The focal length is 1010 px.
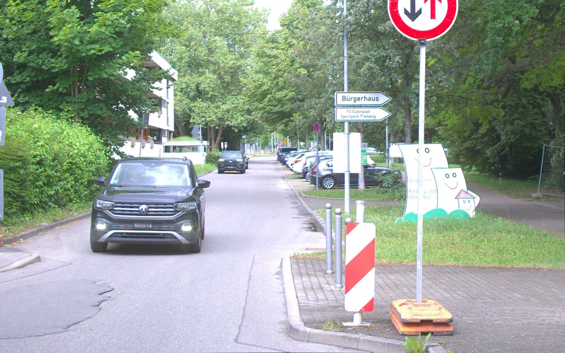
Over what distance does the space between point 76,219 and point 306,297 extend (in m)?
12.7

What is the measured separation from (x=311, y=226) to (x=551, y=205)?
1324 cm

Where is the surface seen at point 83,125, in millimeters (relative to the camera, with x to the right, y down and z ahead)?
(-5598, -1330, 28607)

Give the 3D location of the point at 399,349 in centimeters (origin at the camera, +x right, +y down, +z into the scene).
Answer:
(92, 135, 777)

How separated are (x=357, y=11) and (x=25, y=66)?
11642mm

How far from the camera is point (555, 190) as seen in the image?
40288 millimetres

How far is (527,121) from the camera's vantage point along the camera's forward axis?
45.2 metres

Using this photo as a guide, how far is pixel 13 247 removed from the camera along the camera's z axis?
52.2ft

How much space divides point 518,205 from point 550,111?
43.7ft

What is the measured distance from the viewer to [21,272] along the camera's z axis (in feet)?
44.5

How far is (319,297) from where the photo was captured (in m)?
11.0

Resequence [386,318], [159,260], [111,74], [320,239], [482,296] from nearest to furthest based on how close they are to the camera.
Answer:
[386,318] < [482,296] < [159,260] < [320,239] < [111,74]

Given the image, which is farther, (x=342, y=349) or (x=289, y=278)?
(x=289, y=278)

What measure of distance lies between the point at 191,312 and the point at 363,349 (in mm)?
2660

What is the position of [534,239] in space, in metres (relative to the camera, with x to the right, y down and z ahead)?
(4.76, 1.25, 18.90)

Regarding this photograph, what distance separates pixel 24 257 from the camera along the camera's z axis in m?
14.7

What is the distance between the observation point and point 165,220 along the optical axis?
52.7ft

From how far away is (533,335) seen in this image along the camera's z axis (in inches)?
323

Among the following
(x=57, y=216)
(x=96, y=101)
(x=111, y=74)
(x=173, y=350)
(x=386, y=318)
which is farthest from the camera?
(x=96, y=101)

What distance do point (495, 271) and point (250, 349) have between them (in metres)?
6.95

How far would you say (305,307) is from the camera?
1049 cm

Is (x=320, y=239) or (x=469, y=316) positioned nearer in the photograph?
(x=469, y=316)

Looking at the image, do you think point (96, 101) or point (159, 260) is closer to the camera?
point (159, 260)
